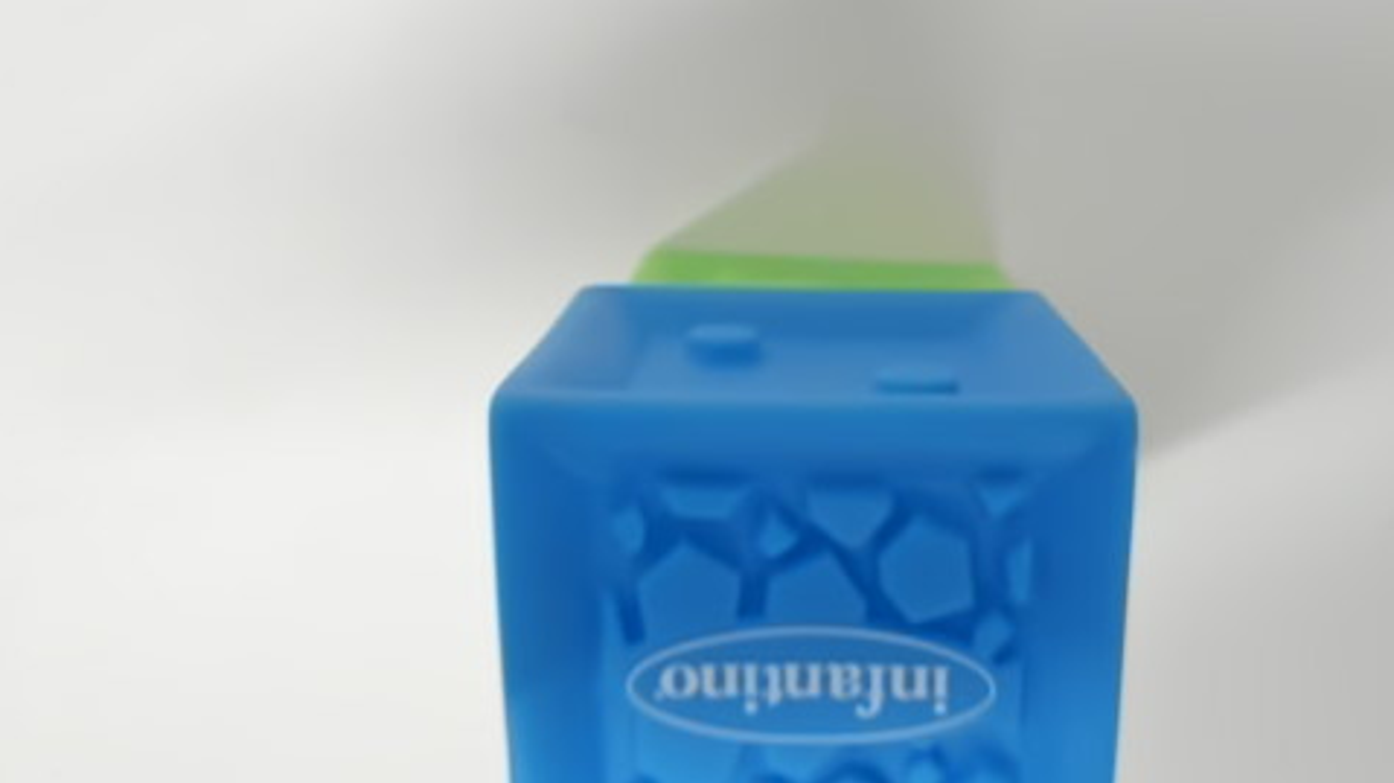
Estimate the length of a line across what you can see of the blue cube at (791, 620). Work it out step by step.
True size ≈ 5.3 cm
Endpoints: (501, 616), (1121, 626)
Apparent size = √((1121 - 501)² + (626 - 616)²) = 620 px
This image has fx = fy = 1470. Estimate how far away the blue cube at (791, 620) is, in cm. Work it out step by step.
Distance from the camera = focal length · true size / apparent size = 1470 · 5.3 / 620 = 12.6 cm
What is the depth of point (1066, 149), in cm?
21.4
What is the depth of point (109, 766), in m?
0.25
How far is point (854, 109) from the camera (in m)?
0.21
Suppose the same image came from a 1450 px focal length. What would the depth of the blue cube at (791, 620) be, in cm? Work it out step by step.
Distance from the camera = focal length · true size / apparent size = 1450 · 5.3 / 620 = 12.4 cm
